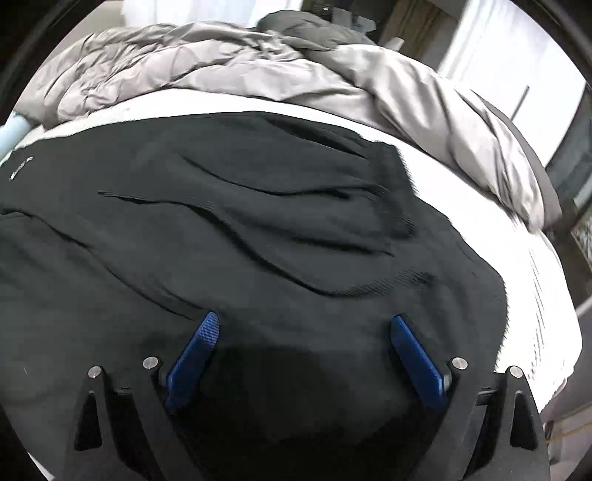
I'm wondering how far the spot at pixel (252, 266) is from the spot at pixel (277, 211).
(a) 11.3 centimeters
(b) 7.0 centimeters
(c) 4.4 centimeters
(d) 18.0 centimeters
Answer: c
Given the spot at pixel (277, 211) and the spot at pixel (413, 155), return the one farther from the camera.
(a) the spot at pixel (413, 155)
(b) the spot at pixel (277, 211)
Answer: a
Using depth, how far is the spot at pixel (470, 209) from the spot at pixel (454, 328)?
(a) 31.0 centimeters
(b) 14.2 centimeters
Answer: a
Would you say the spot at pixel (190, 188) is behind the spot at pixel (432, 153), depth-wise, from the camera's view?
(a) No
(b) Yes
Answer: a
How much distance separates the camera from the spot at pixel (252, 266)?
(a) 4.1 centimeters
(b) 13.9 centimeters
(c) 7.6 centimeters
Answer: b
